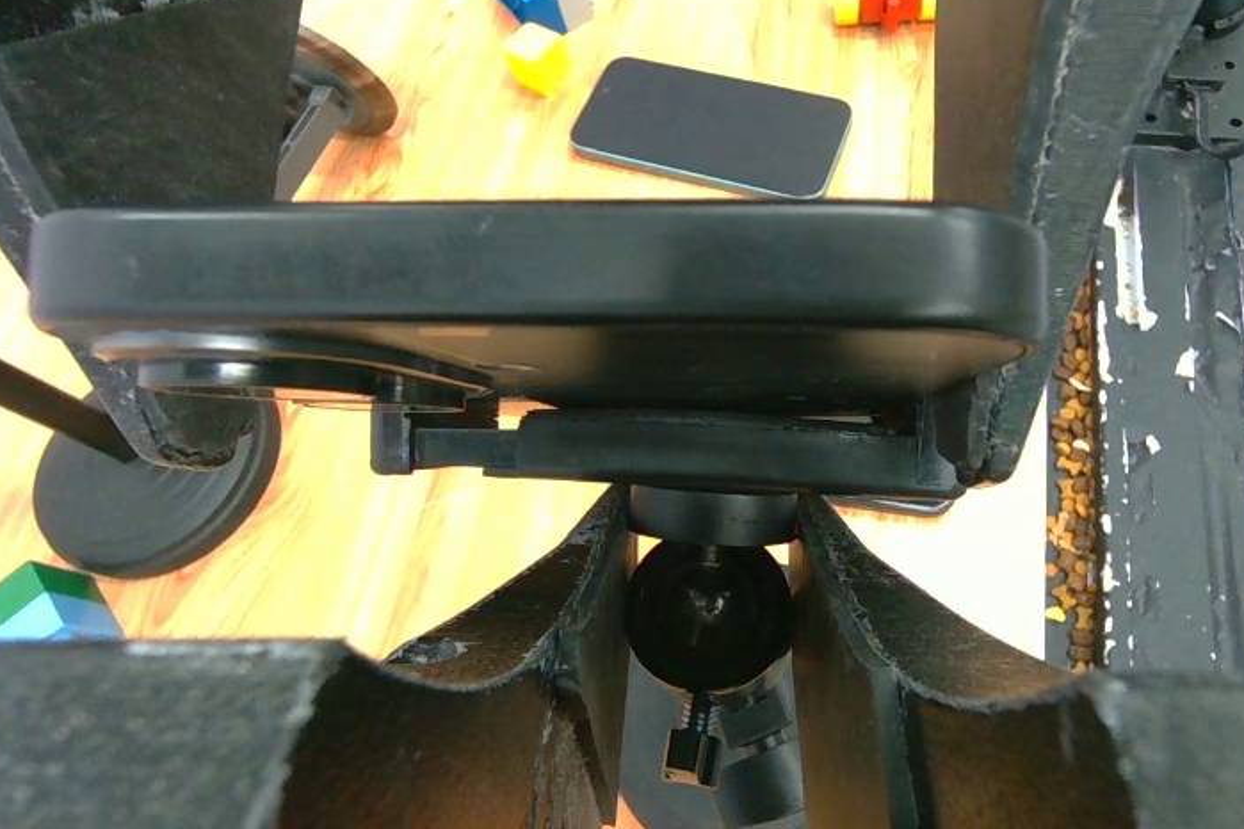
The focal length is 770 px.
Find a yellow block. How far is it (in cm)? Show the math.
Position in the image: (534, 47)
Edges: (523, 85), (550, 31)
Size in pixels = √((550 - 523)² + (85 - 31)²) = 60 px
Real size ≈ 3.4 cm
Distance = focal length × real size / size in pixels = 770 × 3.4 / 60 = 43.6 cm
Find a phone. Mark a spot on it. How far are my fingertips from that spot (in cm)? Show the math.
Where the fingertips would meet: pixel (716, 499), depth ≈ 14.9 cm
Phone: pixel (744, 136), depth ≈ 41.3 cm
Ahead = object depth - fingertip depth = 41.3 - 14.9 = 26.4 cm
Right of the fingertips ≈ 1.2 cm
Down from the fingertips ≈ -16.4 cm
Distance = √(ahead² + right² + down²) = √(26.4² + 1.2² + (-16.4)²) = 31.1 cm
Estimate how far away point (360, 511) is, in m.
0.352
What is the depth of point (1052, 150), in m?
0.067
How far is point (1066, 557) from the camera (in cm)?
32.4
